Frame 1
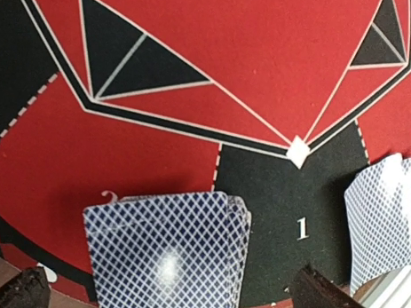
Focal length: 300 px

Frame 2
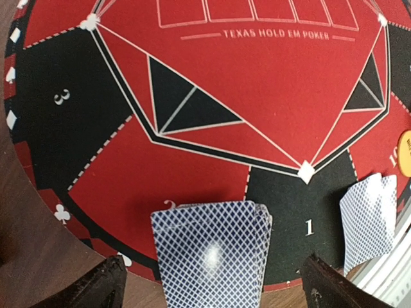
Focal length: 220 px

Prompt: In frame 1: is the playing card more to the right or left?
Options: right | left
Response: right

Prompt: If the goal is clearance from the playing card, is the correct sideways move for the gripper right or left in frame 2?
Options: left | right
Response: left

